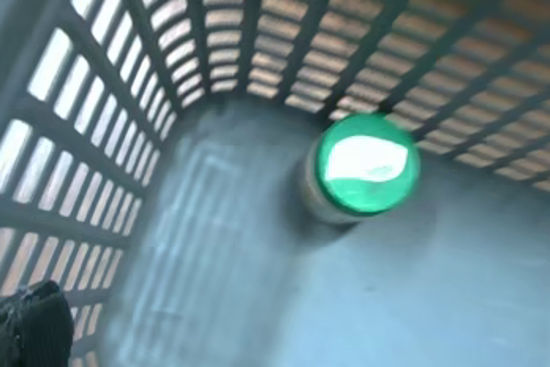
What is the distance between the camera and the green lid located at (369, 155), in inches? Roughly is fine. 13 in
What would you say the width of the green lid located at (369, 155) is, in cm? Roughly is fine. 7 cm
